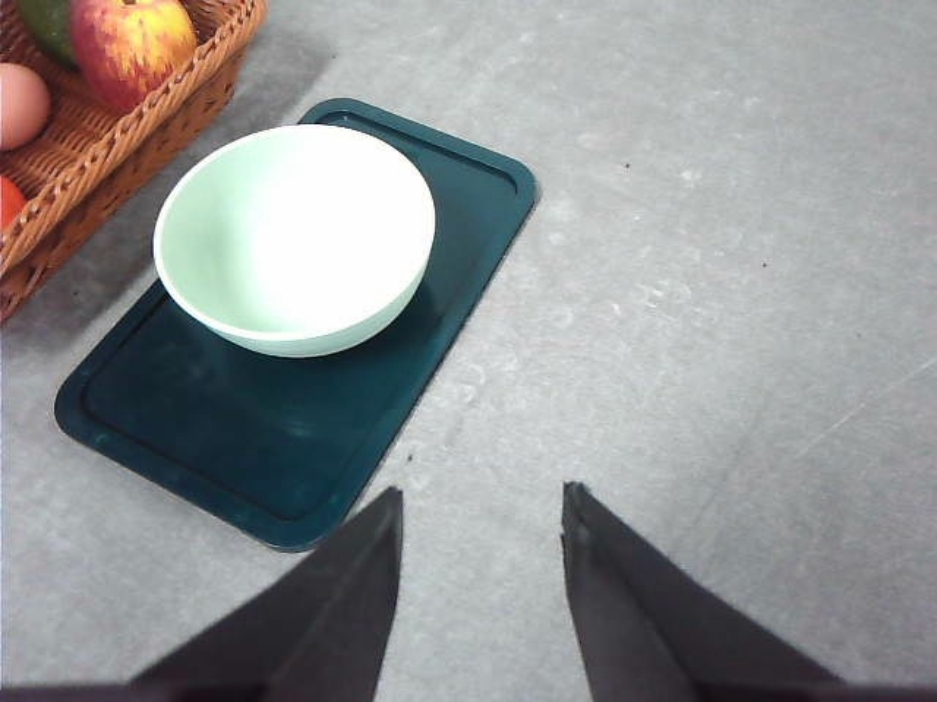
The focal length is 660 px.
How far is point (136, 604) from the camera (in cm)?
29.8
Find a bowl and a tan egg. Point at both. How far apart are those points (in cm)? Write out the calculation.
Bowl: pixel (295, 234), depth ≈ 37.6 cm
Tan egg: pixel (24, 94), depth ≈ 39.5 cm
Offset in the image plane ≈ 18.9 cm
Depth offset = 39.5 − 37.6 = 1.9 cm
Straight-line distance = √(offset in the image plane² + depth offset²) = √(18.9² + 1.9²) = 19.0 cm
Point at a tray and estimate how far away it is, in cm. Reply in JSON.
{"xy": [268, 442], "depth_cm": 33.2}
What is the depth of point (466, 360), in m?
0.361
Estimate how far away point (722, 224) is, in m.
0.409
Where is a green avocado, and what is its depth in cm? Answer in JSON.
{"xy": [47, 29], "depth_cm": 41.1}
